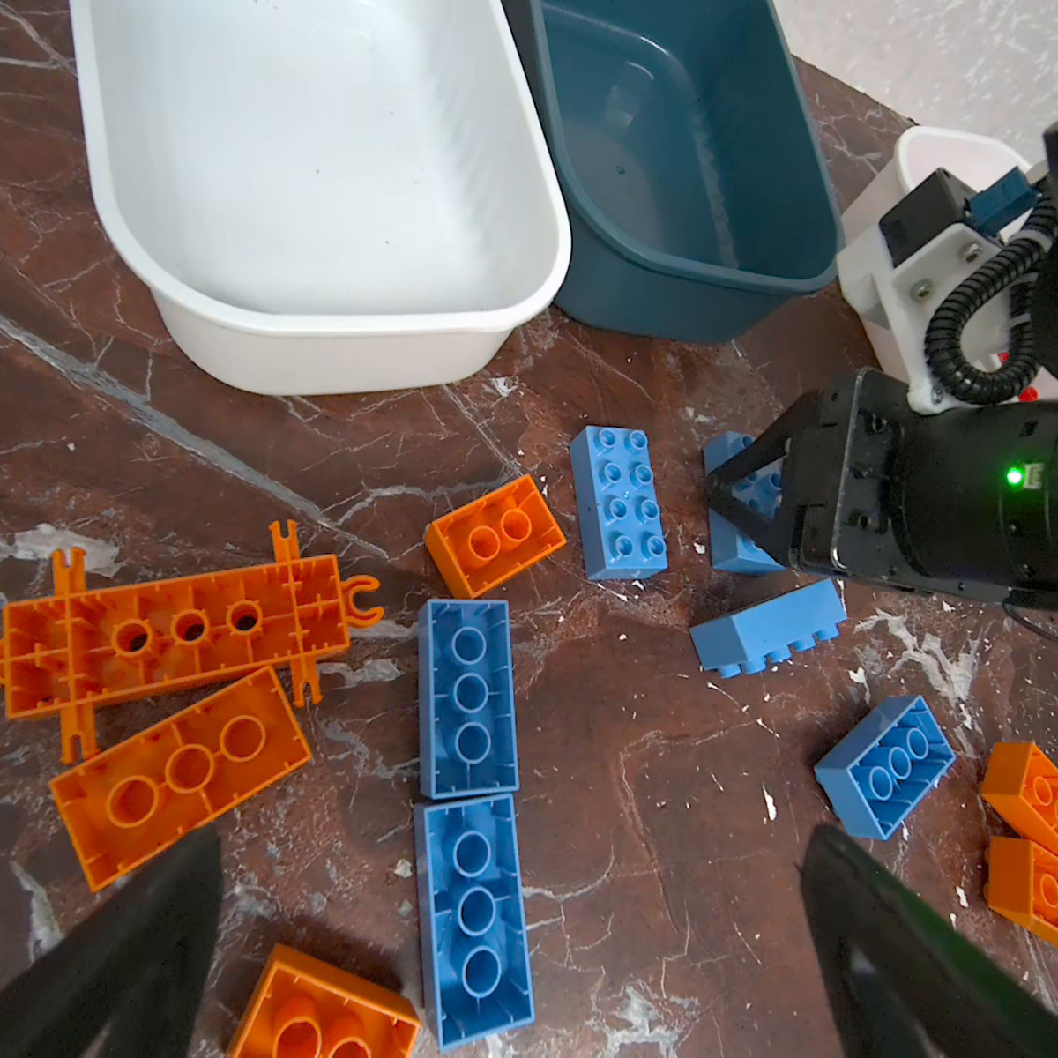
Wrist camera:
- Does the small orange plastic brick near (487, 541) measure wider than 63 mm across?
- no
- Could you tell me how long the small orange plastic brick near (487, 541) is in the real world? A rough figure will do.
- 51 mm
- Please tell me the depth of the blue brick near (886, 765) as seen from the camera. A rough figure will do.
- 270 mm
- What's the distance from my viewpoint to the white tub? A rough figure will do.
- 282 mm
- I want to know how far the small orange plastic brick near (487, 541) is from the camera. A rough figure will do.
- 239 mm
